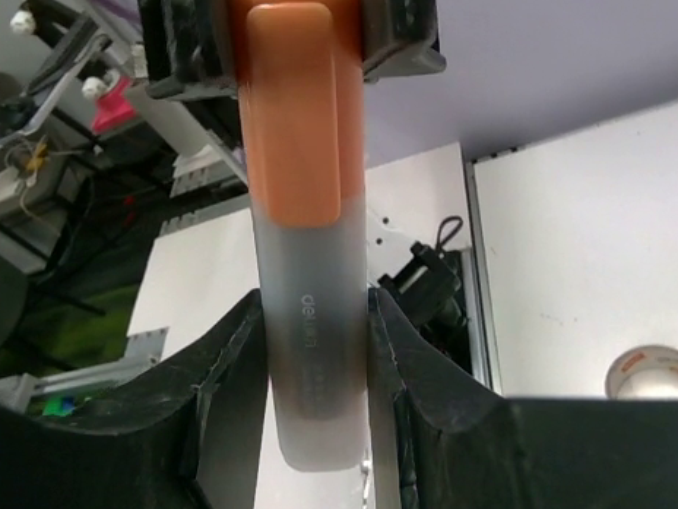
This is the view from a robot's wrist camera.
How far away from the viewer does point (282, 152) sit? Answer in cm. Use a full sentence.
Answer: Along the camera's viewing axis, point (282, 152) is 10.9 cm out.
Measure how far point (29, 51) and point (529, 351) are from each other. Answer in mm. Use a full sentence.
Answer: A straight line from point (29, 51) to point (529, 351) would be 2508 mm long.
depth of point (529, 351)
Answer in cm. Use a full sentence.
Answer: From the viewpoint of this photo, point (529, 351) is 63.5 cm away.
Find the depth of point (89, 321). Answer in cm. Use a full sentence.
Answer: In this image, the depth of point (89, 321) is roughly 243.4 cm.
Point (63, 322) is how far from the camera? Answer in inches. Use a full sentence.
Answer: In camera coordinates, point (63, 322) has a depth of 99.6 in.
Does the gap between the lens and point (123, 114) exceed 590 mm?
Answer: yes
